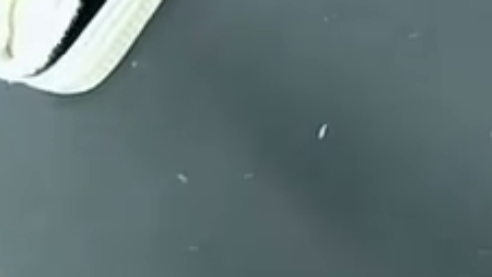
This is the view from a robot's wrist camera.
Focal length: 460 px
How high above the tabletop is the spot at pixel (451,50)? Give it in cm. Roughly 0.0 cm
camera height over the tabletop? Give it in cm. Roughly 22.2 cm
